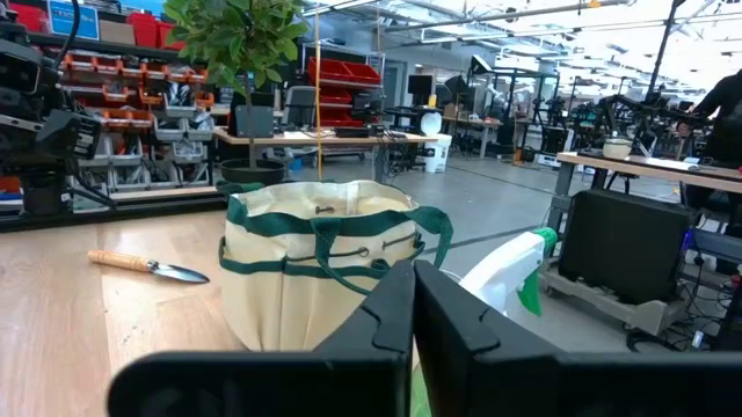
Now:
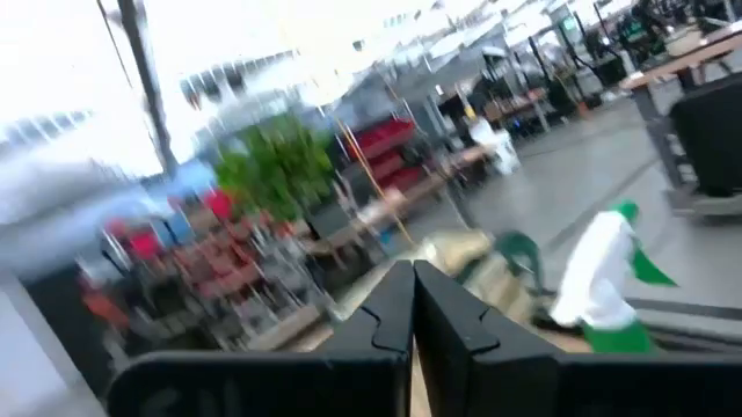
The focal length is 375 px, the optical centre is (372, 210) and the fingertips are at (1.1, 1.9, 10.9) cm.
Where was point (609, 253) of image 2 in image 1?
[507, 268]
